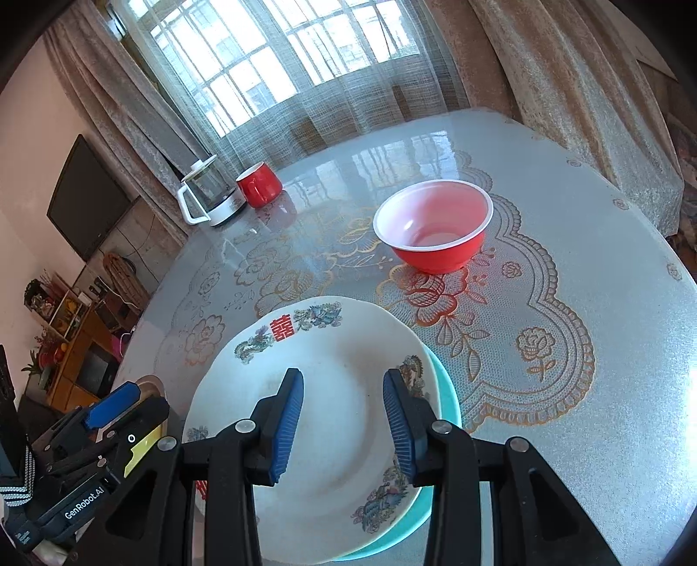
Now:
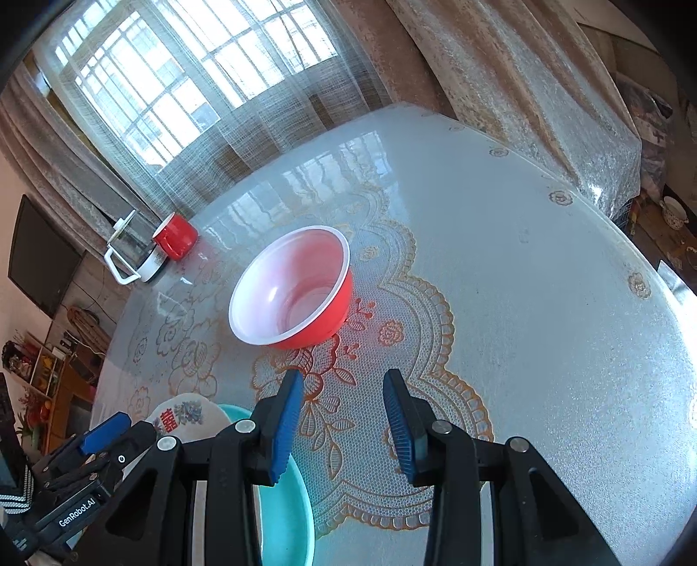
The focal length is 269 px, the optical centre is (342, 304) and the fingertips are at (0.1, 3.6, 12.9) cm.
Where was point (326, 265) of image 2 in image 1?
[458, 212]
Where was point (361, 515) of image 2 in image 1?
[499, 413]
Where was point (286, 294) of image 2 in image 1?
[416, 230]
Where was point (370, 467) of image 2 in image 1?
[506, 369]
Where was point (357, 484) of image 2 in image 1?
[496, 384]
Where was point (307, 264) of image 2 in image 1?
[438, 210]
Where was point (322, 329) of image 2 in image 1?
[459, 257]
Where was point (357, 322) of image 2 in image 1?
[482, 260]
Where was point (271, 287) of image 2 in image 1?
[407, 219]
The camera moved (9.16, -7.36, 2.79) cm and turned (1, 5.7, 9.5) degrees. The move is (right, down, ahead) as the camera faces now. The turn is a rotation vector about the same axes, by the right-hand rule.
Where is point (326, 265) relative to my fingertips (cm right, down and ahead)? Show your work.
Same point in image 1: (458, 212)
Lens distortion: too large to triangulate
Depth by eye ~ 23.7 cm
Right of the camera = (x - centre x) * depth / focal length = (326 - 342) * 23.7 / 269 = -1.4 cm
Down from the camera = (y - centre y) * depth / focal length = (265 - 304) * 23.7 / 269 = -3.4 cm
From the fingertips = (right, down, depth) - fingertips = (-1.4, -3.4, 23.7) - (0.1, 3.6, 12.9) = (-1.5, -7.0, 10.8) cm
Would the fingertips close on that exact spot? no
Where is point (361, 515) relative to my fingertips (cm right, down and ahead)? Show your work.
Same point in image 1: (499, 413)
Lens distortion: too large to triangulate
Depth by eye ~ 13.0 cm
Right of the camera ~ 1.2 cm
Down from the camera ~ 13.3 cm
From the fingertips = (right, down, depth) - fingertips = (1.2, 13.3, 13.0) - (0.1, 3.6, 12.9) = (1.1, 9.7, 0.1) cm
Would the fingertips close on that exact spot? no
